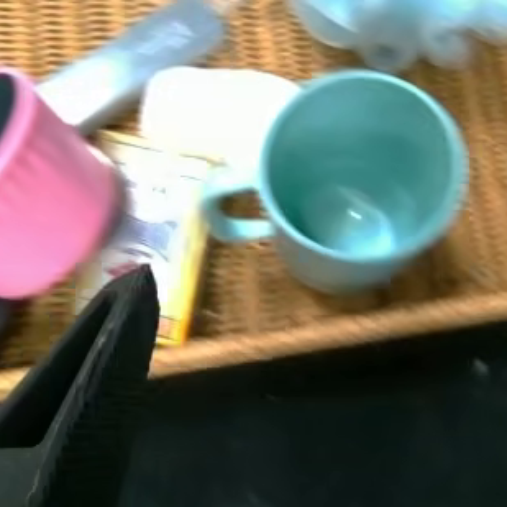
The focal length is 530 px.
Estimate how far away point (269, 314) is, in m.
0.29
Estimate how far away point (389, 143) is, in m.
0.24
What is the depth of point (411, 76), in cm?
32.0
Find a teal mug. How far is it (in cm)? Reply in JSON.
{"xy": [356, 182], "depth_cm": 27.4}
